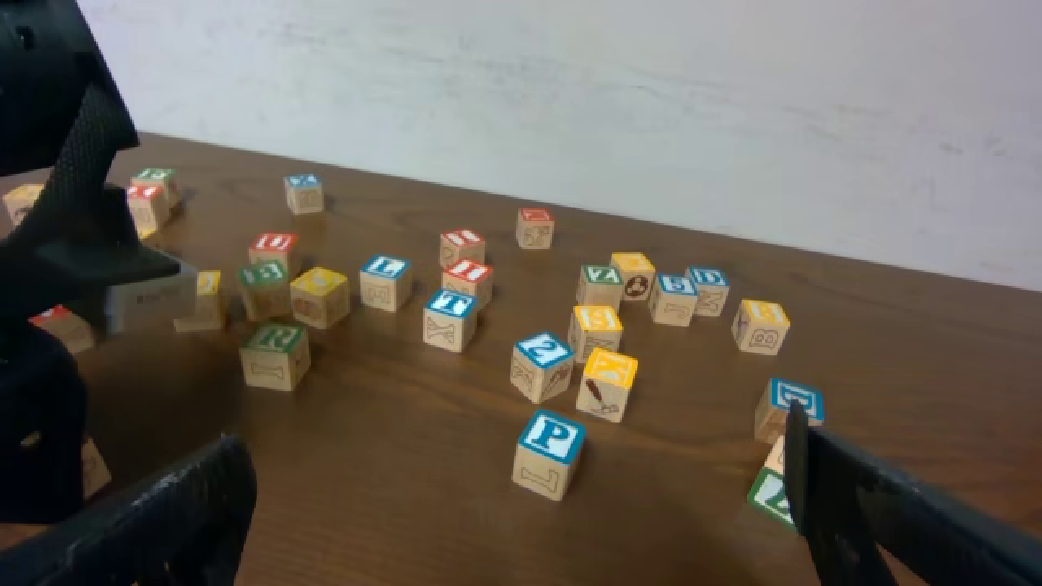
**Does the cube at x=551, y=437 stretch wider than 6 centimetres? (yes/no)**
no

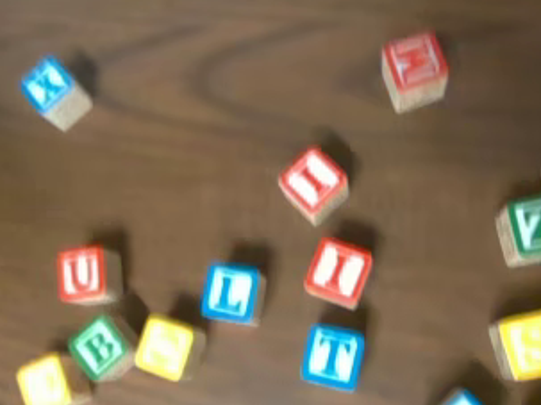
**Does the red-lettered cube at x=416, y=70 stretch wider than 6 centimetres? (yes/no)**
no

